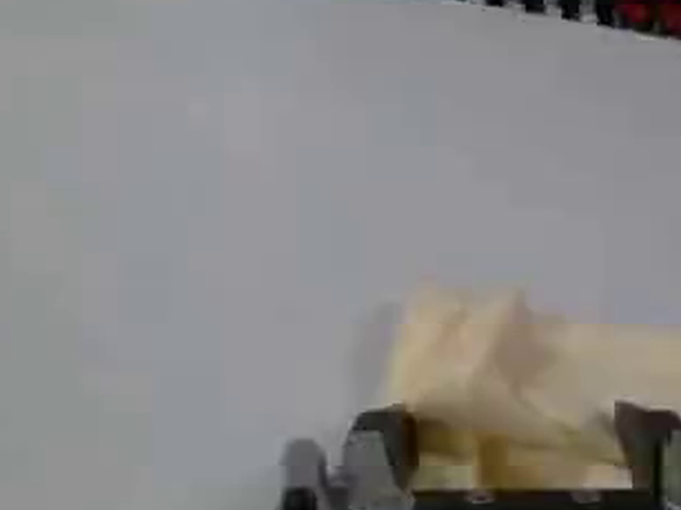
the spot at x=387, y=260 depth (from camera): 31.1 centimeters
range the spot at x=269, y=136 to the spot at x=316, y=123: 3.0 centimeters
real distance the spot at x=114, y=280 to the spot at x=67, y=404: 6.2 centimeters
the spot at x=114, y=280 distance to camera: 29.4 centimeters
